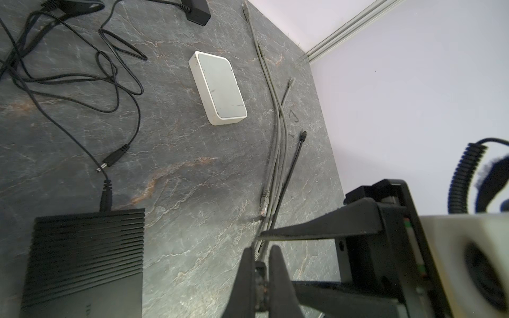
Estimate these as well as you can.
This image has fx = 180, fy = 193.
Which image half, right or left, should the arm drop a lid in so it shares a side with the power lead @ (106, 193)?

left

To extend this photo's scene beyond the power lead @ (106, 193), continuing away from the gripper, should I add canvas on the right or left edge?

left

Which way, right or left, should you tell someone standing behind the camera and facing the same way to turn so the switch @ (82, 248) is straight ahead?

left

